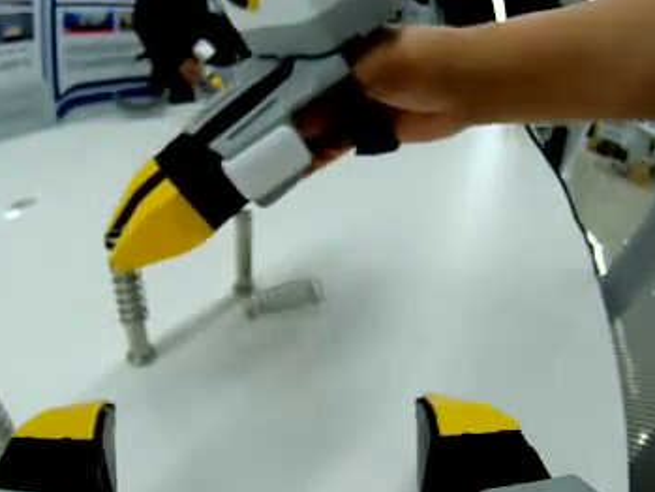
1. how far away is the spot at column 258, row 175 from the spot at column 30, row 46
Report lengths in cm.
225.4 centimetres
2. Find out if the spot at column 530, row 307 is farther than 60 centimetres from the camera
no
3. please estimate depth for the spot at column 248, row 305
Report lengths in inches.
9.9 inches
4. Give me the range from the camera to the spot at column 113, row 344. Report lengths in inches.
8.0 inches
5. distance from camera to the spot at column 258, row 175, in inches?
5.9 inches
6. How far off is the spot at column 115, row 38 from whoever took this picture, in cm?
194.9 centimetres
